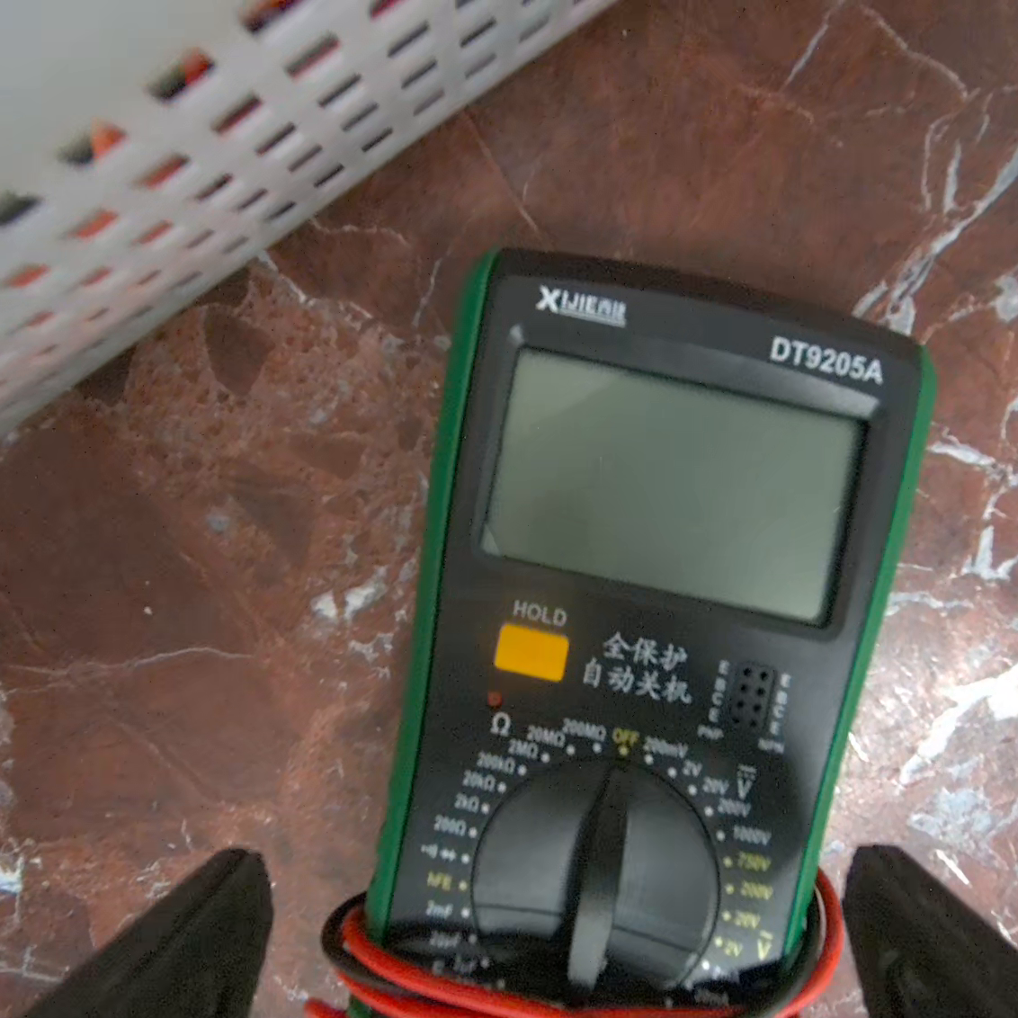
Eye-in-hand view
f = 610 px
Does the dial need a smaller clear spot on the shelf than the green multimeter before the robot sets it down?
yes

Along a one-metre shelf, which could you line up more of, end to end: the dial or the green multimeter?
the dial

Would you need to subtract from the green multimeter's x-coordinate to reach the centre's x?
yes

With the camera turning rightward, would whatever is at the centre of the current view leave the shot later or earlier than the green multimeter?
earlier

